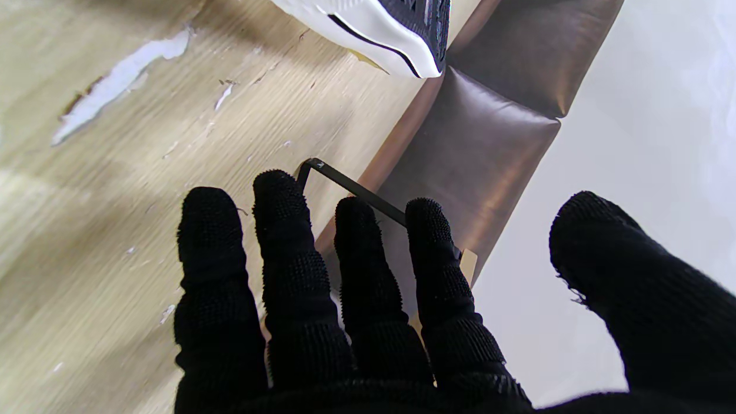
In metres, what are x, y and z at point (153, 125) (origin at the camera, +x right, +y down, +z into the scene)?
(-0.085, -0.032, 0.129)

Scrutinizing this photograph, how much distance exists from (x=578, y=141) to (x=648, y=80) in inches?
5.96

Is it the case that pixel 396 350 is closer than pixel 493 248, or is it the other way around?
pixel 396 350

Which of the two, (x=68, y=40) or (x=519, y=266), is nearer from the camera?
(x=68, y=40)

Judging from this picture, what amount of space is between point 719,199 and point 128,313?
68.0cm

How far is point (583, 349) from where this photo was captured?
0.405m

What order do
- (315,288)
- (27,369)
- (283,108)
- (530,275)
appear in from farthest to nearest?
(530,275) > (283,108) > (27,369) > (315,288)

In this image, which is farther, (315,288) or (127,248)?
(127,248)

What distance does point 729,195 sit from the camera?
42.9 centimetres

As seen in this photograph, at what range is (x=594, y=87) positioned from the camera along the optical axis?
47.7 cm

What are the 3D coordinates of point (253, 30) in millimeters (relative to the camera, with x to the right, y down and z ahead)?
(-52, -80, 147)

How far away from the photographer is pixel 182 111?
0.137 meters

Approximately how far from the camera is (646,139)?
0.455m

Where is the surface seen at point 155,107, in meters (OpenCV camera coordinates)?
(-0.082, -0.038, 0.125)

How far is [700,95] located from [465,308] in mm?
625

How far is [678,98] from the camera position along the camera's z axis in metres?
0.461

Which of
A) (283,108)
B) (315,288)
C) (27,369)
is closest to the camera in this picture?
(315,288)

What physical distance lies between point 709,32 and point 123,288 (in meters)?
0.796

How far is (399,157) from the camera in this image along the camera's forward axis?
1.581 feet

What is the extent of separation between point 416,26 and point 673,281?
107 mm

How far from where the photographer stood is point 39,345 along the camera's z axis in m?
0.139

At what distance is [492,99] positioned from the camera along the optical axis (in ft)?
1.599
